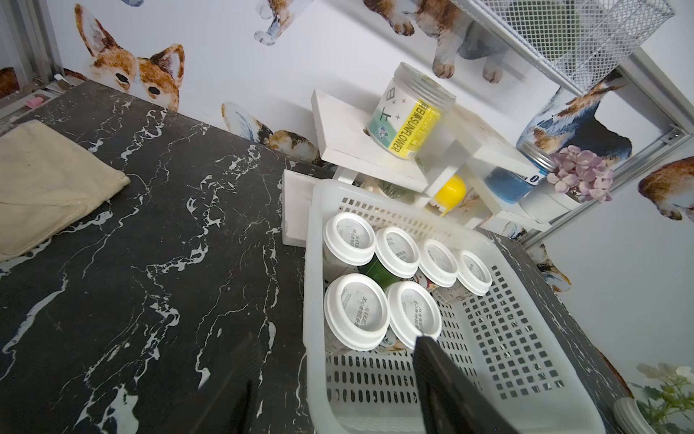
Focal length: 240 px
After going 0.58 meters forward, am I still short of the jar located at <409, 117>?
No.
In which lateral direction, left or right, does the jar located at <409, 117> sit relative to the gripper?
right
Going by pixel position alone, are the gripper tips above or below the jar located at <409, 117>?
Below.
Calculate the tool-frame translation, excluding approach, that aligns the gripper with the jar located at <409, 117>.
0.086 meters right, then 0.050 meters up.
